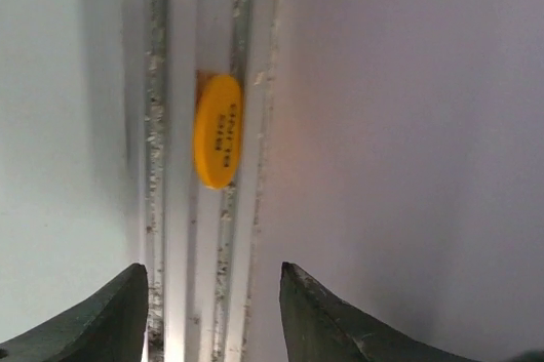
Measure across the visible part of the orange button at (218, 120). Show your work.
True size ≈ 4.7 cm
Edges: (214, 189), (222, 74)
Apparent size = sqrt((222 - 214)^2 + (189 - 74)^2) = 115 px
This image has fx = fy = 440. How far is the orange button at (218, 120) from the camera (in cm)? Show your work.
Depth = focal length * true size / apparent size = 440 * 4.7 / 115 = 18.0 cm
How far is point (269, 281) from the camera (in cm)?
22.7
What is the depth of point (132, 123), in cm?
16.4
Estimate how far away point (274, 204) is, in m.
0.212
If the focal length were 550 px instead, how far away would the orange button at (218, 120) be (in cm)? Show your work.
Depth = focal length * true size / apparent size = 550 * 4.7 / 115 = 22.5 cm
